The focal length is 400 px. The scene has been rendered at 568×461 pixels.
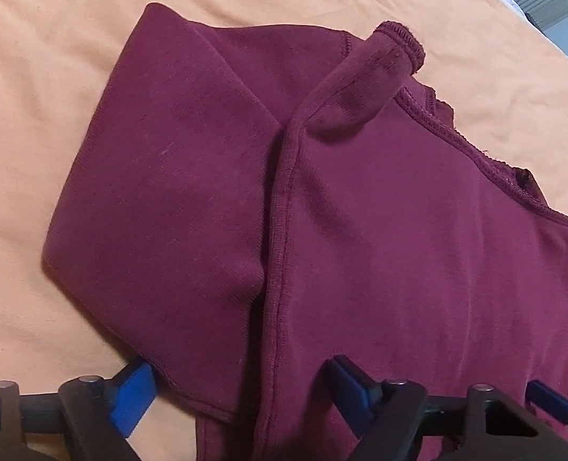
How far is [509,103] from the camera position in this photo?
406mm

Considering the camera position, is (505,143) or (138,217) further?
(505,143)

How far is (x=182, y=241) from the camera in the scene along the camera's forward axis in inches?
5.14

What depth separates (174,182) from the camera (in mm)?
133

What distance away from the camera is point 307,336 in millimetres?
147

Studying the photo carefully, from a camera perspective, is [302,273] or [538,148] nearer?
[302,273]

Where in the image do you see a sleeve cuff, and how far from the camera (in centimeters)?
[389, 57], 16.8 centimeters

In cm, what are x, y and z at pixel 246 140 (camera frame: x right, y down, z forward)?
(-1.4, -3.6, 15.3)

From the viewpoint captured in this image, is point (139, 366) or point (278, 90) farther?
point (278, 90)

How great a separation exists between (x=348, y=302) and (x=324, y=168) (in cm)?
5.8

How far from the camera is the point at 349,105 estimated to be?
0.567 ft

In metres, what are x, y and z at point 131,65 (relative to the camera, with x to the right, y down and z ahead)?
(-0.058, -0.067, 0.139)

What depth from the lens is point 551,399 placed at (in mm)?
245

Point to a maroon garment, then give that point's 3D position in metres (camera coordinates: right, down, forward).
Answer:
(373, 220), at (0.043, -0.005, 0.187)

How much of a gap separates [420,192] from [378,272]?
0.073 metres

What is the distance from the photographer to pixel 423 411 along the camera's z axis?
3.45 inches

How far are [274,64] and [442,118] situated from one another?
148 millimetres

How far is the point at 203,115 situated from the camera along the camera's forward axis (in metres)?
0.146

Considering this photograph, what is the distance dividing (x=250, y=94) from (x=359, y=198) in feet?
0.229
